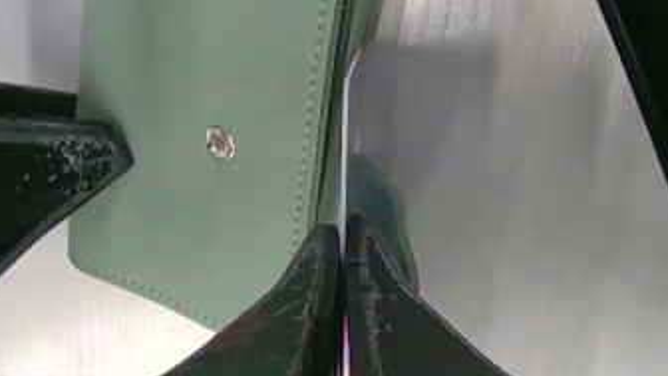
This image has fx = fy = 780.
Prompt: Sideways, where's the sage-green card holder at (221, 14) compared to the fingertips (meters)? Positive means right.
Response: -0.028

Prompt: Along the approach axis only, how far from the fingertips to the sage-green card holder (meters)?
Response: 0.051

